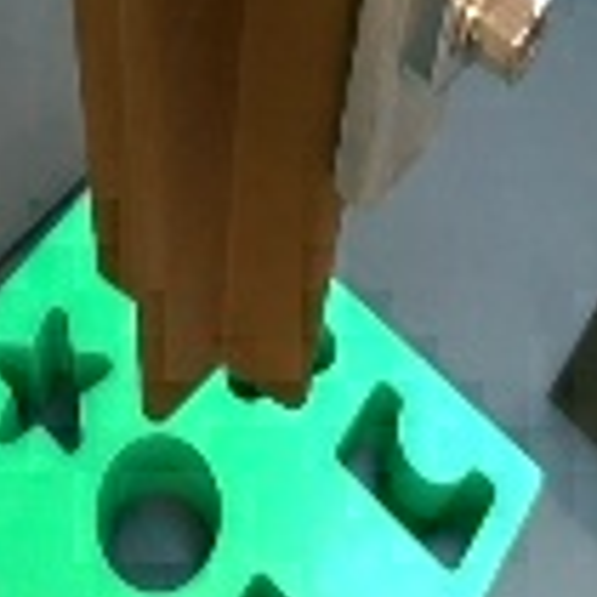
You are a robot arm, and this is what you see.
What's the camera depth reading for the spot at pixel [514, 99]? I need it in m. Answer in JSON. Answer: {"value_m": 0.558}
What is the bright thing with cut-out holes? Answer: It is a green shape-sorting board.
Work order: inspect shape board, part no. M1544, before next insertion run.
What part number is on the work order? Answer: The part number is M1544.
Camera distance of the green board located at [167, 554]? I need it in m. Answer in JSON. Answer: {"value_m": 0.413}
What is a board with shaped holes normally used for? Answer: It is used for fitting matching shaped pieces into its holes.
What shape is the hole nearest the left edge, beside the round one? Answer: It looks like a star.
